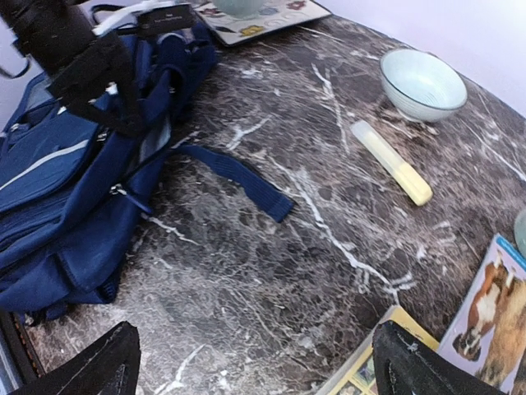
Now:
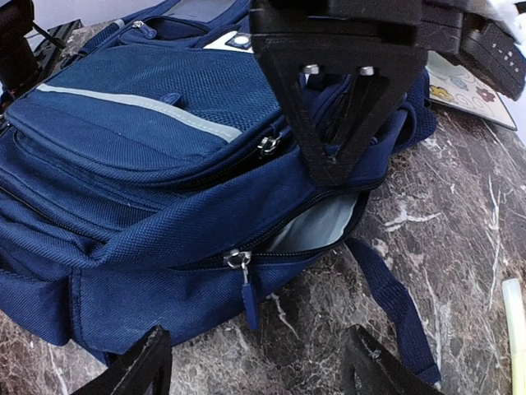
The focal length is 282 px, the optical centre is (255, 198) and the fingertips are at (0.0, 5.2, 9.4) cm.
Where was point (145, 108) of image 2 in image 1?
[47, 160]
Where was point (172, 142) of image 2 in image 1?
[64, 164]
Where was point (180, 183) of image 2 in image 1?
[73, 176]
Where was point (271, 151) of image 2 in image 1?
[105, 138]
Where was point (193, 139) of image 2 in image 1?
[72, 156]
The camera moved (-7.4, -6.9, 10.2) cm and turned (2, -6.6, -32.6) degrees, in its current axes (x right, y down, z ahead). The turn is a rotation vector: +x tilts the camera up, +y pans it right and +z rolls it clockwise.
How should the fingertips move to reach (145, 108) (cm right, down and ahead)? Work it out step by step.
Match in image 1: (47, 160)
Lens distortion: too large to triangulate
Depth ≈ 14.5 cm
Right of the camera ≈ -6.2 cm
Down from the camera ≈ -5.0 cm
Offset = (right, down, depth) − fingertips = (-6.2, -5.0, 14.5) − (0.0, 5.2, 9.4) = (-6.2, -10.2, 5.1) cm
If I closed now, would that point be between the fingertips? no
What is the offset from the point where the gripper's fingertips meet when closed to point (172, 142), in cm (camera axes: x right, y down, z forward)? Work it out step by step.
Match in image 1: (64, 164)
Lens distortion: too large to triangulate
Depth ≈ 12.5 cm
Right of the camera ≈ -3.9 cm
Down from the camera ≈ -2.6 cm
Offset = (right, down, depth) − fingertips = (-3.9, -2.6, 12.5) − (0.0, 5.2, 9.4) = (-3.9, -7.8, 3.1) cm
If I closed now, would that point be between the fingertips? no
